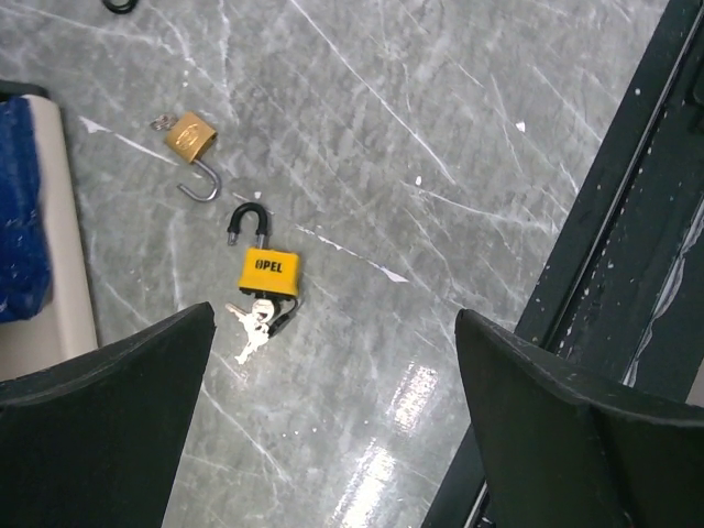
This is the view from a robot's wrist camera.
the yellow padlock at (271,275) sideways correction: 2.4 in left
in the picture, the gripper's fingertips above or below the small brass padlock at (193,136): below
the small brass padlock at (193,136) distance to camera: 14.6 in
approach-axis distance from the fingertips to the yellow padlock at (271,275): 5.2 in
